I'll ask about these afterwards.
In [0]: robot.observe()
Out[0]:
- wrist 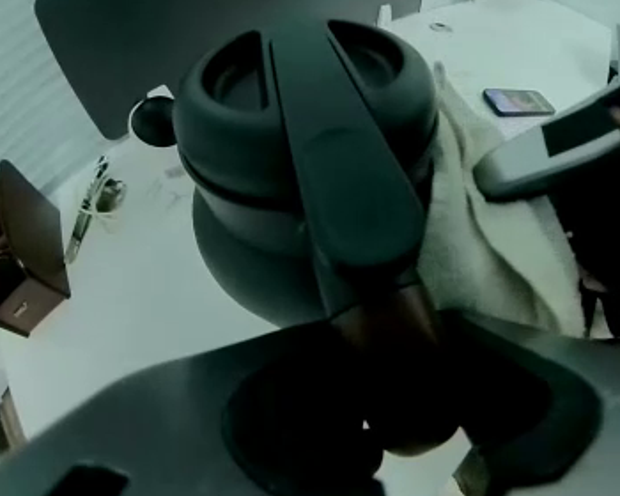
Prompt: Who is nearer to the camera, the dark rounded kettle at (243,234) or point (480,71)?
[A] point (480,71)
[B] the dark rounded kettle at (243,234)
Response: B

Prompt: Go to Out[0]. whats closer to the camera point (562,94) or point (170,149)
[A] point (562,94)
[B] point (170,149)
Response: B

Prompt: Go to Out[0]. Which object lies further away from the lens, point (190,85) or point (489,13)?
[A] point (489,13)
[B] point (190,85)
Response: A

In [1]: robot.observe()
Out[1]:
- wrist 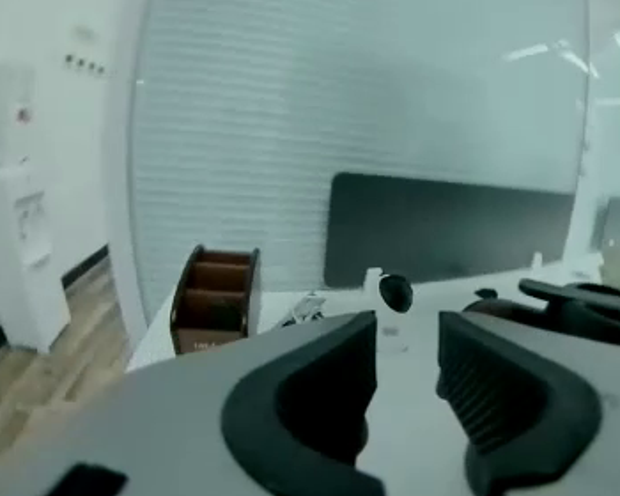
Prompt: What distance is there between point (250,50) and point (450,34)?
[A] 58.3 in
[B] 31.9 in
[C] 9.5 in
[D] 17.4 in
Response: D

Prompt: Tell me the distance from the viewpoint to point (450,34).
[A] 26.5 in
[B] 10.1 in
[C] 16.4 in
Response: C

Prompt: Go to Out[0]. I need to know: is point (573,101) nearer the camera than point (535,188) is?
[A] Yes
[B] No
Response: B

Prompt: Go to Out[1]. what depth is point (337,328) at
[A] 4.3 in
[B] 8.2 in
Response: A

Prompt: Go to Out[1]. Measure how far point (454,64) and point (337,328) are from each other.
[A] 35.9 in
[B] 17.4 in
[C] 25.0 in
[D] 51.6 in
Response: C

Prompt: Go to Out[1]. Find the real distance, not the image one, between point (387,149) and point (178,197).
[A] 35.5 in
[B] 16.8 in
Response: B

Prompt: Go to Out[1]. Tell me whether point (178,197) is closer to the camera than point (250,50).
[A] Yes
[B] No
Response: B

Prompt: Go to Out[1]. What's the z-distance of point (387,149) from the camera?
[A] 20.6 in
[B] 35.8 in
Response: A

